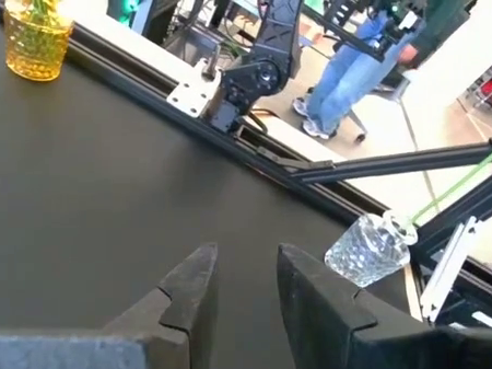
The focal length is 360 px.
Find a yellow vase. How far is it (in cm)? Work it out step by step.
Location: (37, 41)
Opposite edges: (6, 41), (68, 41)
Size in pixels = 68 - 6 = 62 px
Actual size: about 6.8 cm
Distance = focal length * actual size / size in pixels = 360 * 6.8 / 62 = 39.5 cm
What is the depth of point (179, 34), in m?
2.361
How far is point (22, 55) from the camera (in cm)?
40.7
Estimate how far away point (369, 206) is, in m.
0.570
